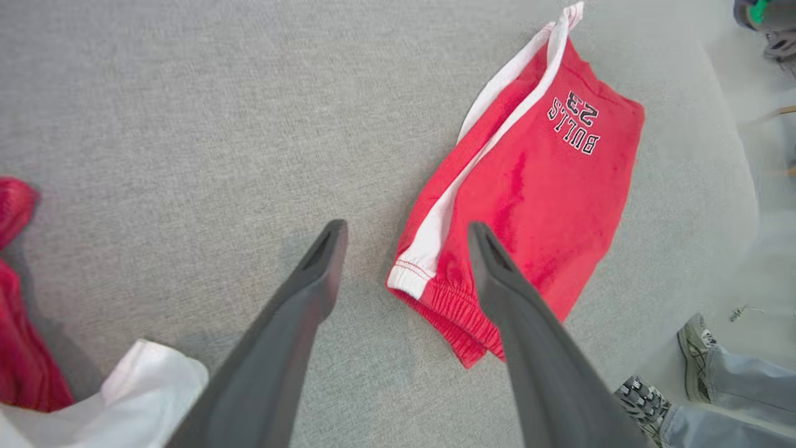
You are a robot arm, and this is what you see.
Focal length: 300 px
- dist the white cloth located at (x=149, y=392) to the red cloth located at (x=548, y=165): 0.304 m
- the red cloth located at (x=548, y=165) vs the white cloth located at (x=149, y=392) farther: The red cloth
